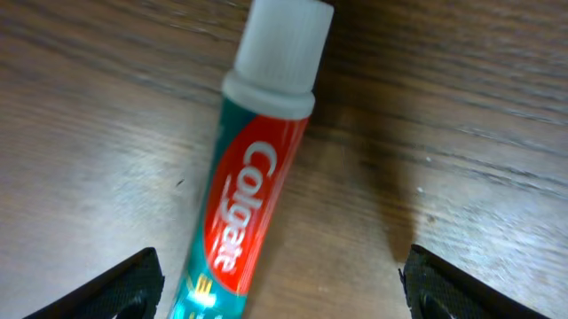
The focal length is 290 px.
Input: How do the spot at (x=296, y=117) and the spot at (x=279, y=253) compare, which is closer to the camera?
a: the spot at (x=279, y=253) b: the spot at (x=296, y=117)
Output: b
Input: How do the spot at (x=423, y=136) and the spot at (x=88, y=269) compare, which is closer to the camera?
a: the spot at (x=423, y=136) b: the spot at (x=88, y=269)
Output: a
Input: How do the spot at (x=501, y=275) and the spot at (x=555, y=19) compare, which is closer to the camera?
a: the spot at (x=501, y=275) b: the spot at (x=555, y=19)
Output: b
Input: From the camera, how far is the spot at (x=511, y=119)?
a: 7.3 centimeters b: 4.1 centimeters
Output: a
Input: Straight-line distance, the spot at (x=296, y=117) to the spot at (x=511, y=119)?
a: 5.7 centimeters b: 2.8 centimeters c: 0.7 centimeters d: 1.4 centimeters
Output: a
